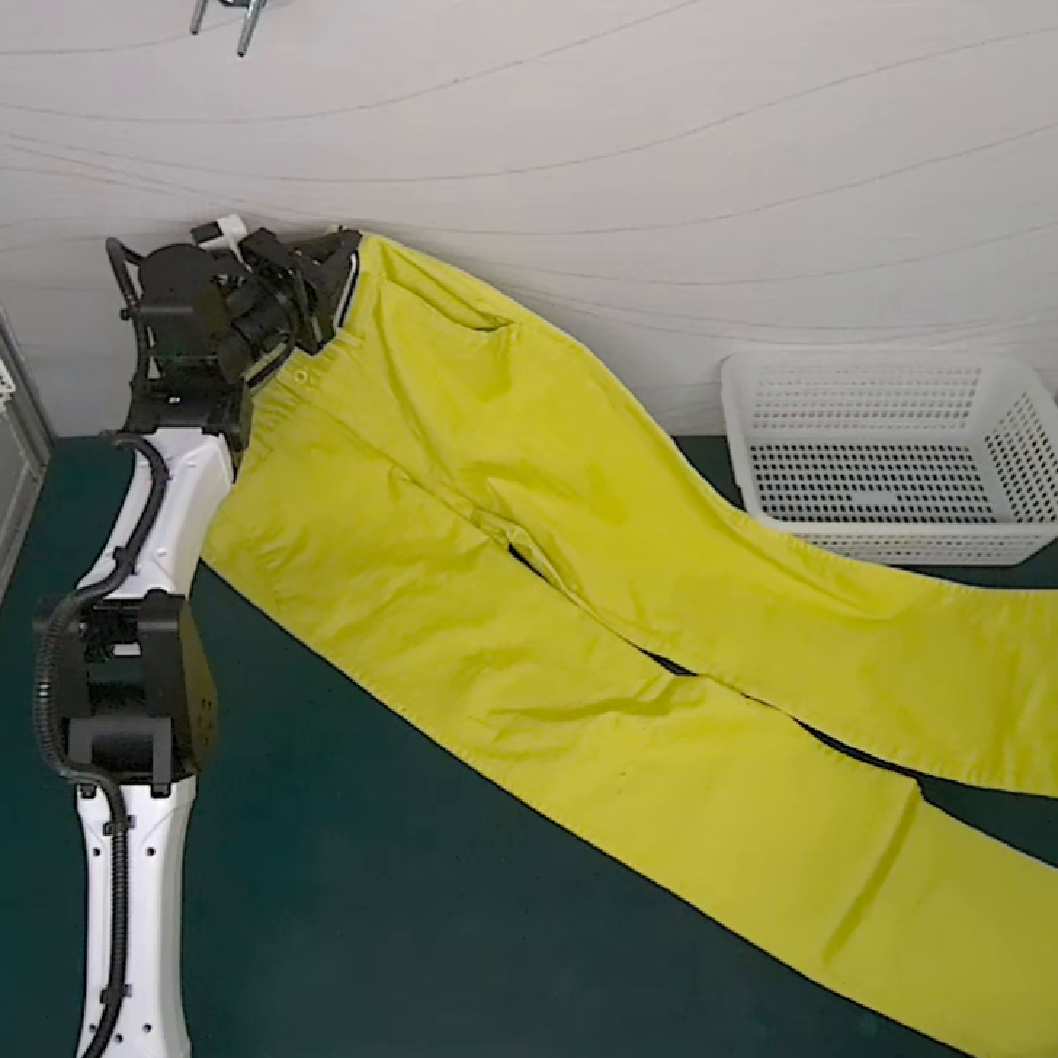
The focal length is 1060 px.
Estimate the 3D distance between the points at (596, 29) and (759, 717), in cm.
62.9
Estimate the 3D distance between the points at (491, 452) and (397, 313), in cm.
16.6
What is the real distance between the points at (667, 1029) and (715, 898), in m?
0.114
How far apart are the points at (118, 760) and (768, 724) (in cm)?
58.5
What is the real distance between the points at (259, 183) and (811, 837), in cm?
78.9
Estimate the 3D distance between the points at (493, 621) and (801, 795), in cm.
33.7
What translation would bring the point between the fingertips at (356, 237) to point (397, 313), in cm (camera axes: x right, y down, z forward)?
3.5, 6.5, 1.3
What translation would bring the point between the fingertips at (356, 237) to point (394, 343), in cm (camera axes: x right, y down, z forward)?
3.1, 9.0, 2.7
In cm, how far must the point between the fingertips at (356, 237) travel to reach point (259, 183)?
13.4
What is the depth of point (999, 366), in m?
1.192
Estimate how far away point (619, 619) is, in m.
1.070
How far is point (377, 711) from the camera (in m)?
1.020
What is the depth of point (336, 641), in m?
1.066
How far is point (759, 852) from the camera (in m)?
0.939
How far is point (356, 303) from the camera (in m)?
0.969
